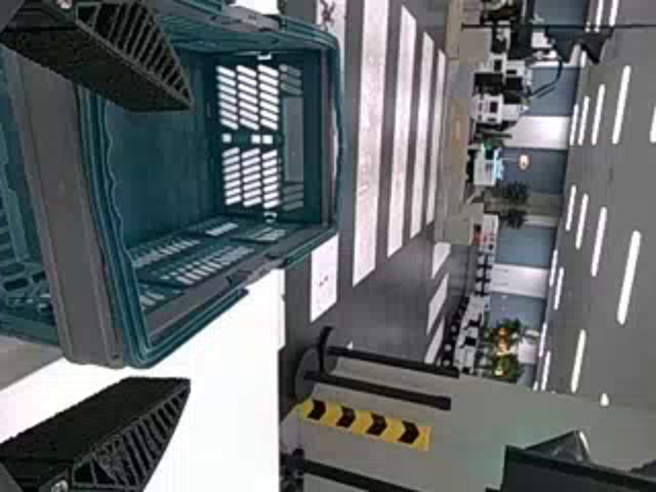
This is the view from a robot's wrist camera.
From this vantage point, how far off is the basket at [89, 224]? From the lens, the basket at [89, 224] is about 0.7 feet away.
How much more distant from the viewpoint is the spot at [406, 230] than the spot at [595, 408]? The camera's distance to the spot at [406, 230] is greater than its distance to the spot at [595, 408] by 7.2 feet.
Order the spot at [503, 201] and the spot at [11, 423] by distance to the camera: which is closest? Of the spot at [503, 201] and the spot at [11, 423], the shallower in depth is the spot at [11, 423].
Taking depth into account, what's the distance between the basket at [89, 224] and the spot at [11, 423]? The distance of the basket at [89, 224] from the spot at [11, 423] is about 0.8 feet.
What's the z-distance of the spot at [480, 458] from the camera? The spot at [480, 458] has a depth from the camera of 7.7 feet.
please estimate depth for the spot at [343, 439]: The camera sees the spot at [343, 439] at a depth of 8.8 feet.
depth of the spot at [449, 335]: The photo places the spot at [449, 335] at a depth of 30.6 feet.
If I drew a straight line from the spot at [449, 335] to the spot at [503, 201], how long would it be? Between the spot at [449, 335] and the spot at [503, 201], the distance is 19.5 feet.
